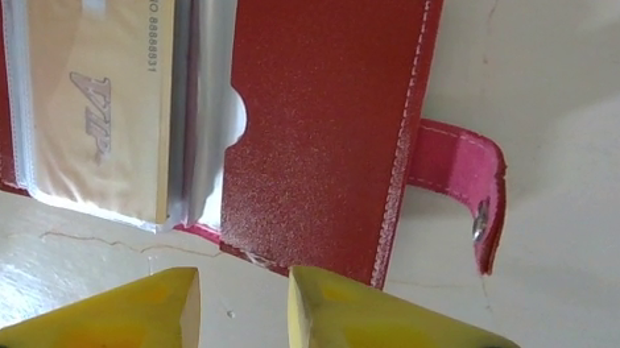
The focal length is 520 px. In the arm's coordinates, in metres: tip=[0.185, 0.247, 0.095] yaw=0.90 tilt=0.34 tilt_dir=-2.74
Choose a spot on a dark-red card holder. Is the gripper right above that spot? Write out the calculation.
Dark-red card holder: at (325, 100)
Where the gripper would land: (315, 148)
Gap right in the picture ≈ 0.002 m
Gap up in the picture ≈ 0.015 m
Picture right, in the arm's axes = (cos(yaw), sin(yaw)) = (cos(0.90), sin(0.90)) = (0.622, 0.783)
Picture up, in the arm's axes = (-sin(yaw), cos(yaw)) = (-0.783, 0.622)
Move = gap right × picture right + gap up × picture up = 0.002 × (0.622, 0.783) + 0.015 × (-0.783, 0.622) = (-0.011, 0.011) m
Goal = tip + move = (0.185, 0.247) + (-0.011, 0.011) = (0.174, 0.258) m
Distance to move = √((-0.011)² + 0.011²) = 0.016 m
Lined up (within 0.02 m)? 0.016 < 0.02, so yes
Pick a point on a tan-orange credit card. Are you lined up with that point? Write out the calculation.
Tan-orange credit card: at (99, 98)
Where the gripper would land: (315, 148)
Gap right in the picture ≈ -0.074 m
Gap up in the picture ≈ 0.010 m
Picture right, in the arm's axes = (cos(yaw), sin(yaw)) = (cos(0.90), sin(0.90)) = (0.622, 0.783)
Picture up, in the arm's axes = (-sin(yaw), cos(yaw)) = (-0.783, 0.622)
Move = gap right × picture right + gap up × picture up = -0.074 × (0.622, 0.783) + 0.010 × (-0.783, 0.622) = (-0.054, -0.052) m
Goal = tip + move = (0.185, 0.247) + (-0.054, -0.052) = (0.131, 0.195) m
Distance to move = √((-0.054)² + (-0.052)²) = 0.075 m
Lined up (within 0.02 m)? 0.075 ≥ 0.02, so no
